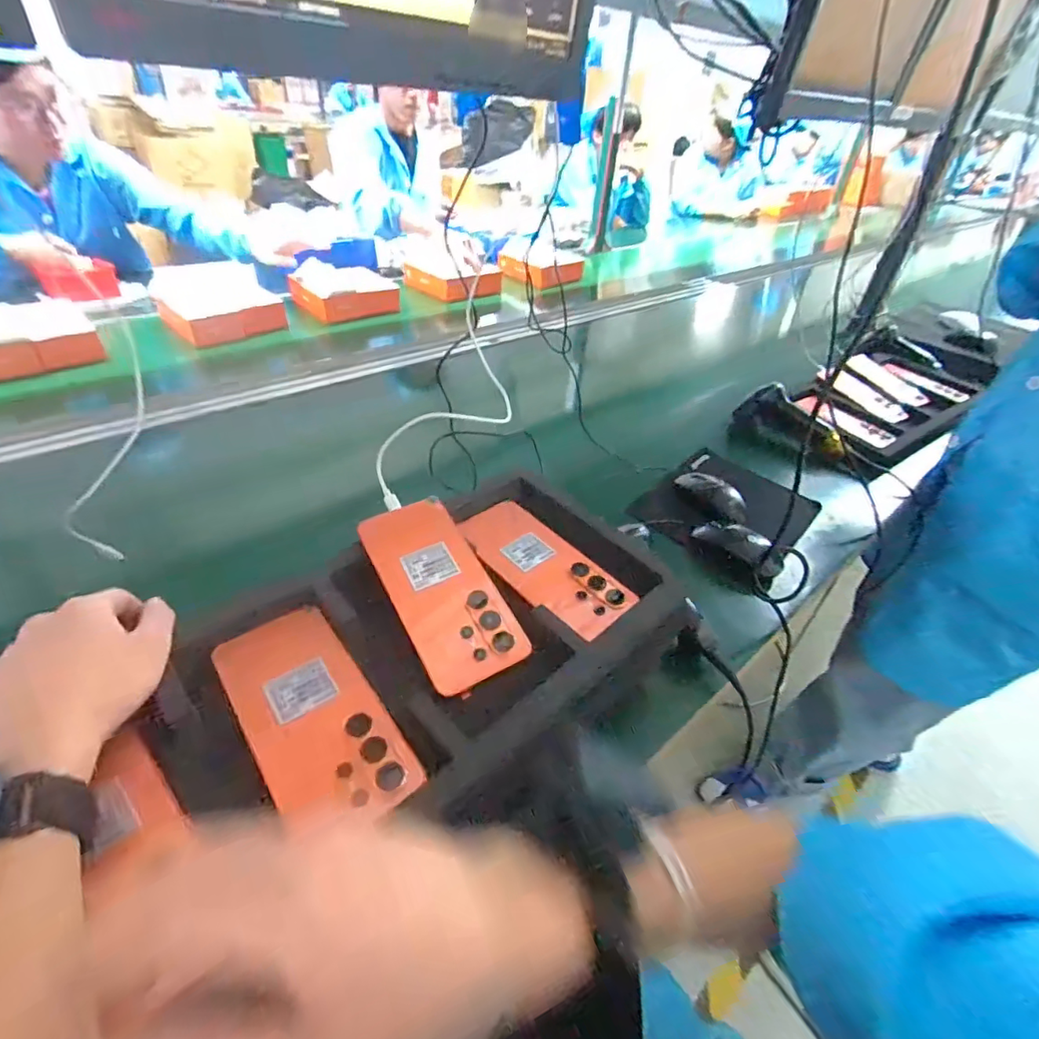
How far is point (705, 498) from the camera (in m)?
0.720
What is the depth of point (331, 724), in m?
0.336
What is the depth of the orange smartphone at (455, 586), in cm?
41.8
